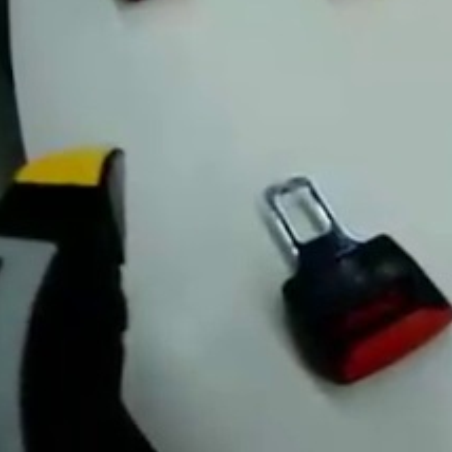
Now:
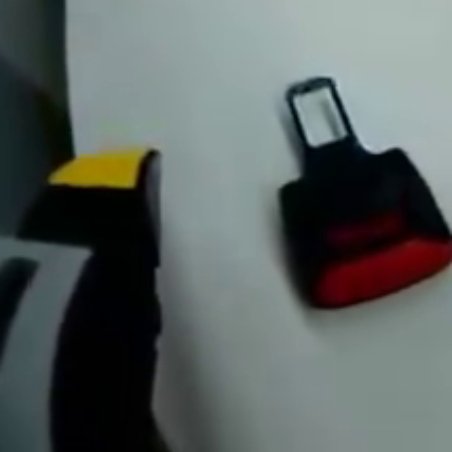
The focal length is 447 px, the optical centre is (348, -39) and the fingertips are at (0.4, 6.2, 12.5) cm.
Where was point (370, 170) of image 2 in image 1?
[362, 256]
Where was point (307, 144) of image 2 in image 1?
[295, 242]
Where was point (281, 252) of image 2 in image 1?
[293, 342]
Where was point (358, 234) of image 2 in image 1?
[366, 313]
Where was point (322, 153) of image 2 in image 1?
[310, 248]
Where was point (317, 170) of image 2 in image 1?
[310, 263]
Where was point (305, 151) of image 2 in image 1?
[294, 248]
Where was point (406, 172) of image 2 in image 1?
[396, 253]
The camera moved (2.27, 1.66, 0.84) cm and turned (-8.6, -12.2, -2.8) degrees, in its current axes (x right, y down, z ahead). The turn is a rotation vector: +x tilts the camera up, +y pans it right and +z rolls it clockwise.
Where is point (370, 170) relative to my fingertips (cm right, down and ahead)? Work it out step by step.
In image 1: (362, 256)
Lens distortion: large, but it has little effect on this depth
Corrected for the turn = (362, 256) rotated by (8.6, 12.2, 2.8) degrees = (442, 176)
Parallax in x = 442 − 370 = 72 px
Pixels from centre = 442 − 348 = 94 px
Depth = (focal length × move right − pixels from centre × move ahead) ÷ parallax = (447 × 2.27 − 94 × 0.84) ÷ 72 = (1014.69 − 78.96) ÷ 72 = 935.73 ÷ 72 = 13.0 cm
Right of the camera ≈ 0.7 cm
Down from the camera ≈ 6.6 cm
From the fingertips = (right, down, depth) − fingertips = (0.7, 6.6, 13.0) − (0.4, 6.2, 12.5) = (0.3, 0.4, 0.5) cm
Between the fingers? yes
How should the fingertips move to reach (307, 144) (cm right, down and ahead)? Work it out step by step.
In image 1: (295, 242)
Lens distortion: too large to triangulate
Estimated depth ≈ 15.2 cm
Right of the camera ≈ -1.5 cm
Down from the camera ≈ 6.6 cm
From the fingertips = (right, down, depth) − fingertips = (-1.5, 6.6, 15.2) − (0.4, 6.2, 12.5) = (-1.9, 0.4, 2.7) cm
Between the fingers? no
